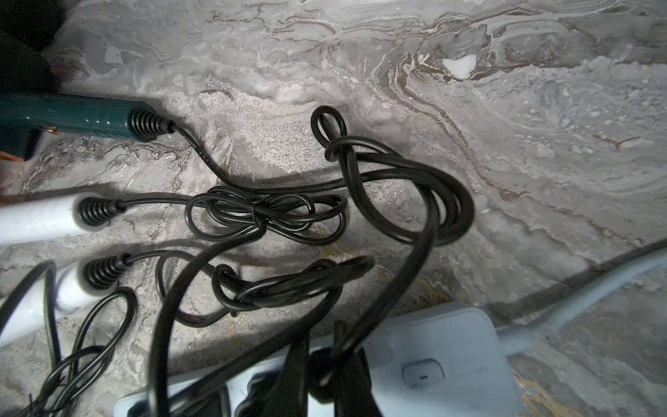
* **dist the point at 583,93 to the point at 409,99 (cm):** 10
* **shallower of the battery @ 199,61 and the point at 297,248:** Not in this picture.
